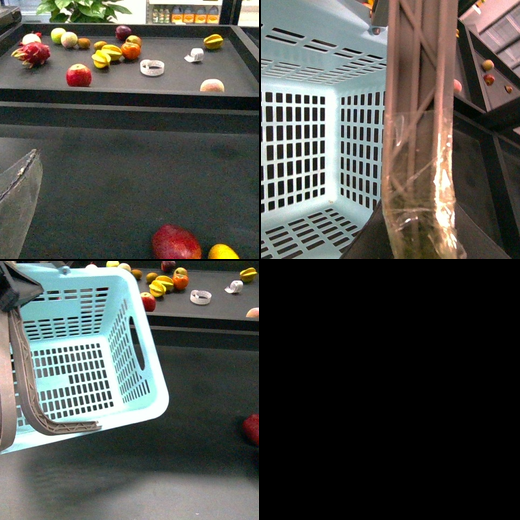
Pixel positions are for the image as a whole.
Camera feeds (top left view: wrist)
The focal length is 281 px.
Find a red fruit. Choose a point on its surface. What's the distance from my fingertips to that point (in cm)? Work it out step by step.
Where the fingertips would meet: at (149, 156), depth ≈ 10.0 cm
Red fruit: at (176, 243), depth ≈ 47.6 cm
Forward = object depth − fingertip depth = 47.6 − 10.0 = 37.6 cm
Right of the fingertips ≈ 7.5 cm
Down from the fingertips ≈ 23.4 cm
Straight-line distance = √(forward² + right² + down²) = √(37.6² + 7.5² + 23.4²) = 44.9 cm
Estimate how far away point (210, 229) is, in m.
0.546
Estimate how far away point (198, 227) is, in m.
0.549
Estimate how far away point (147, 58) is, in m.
1.252
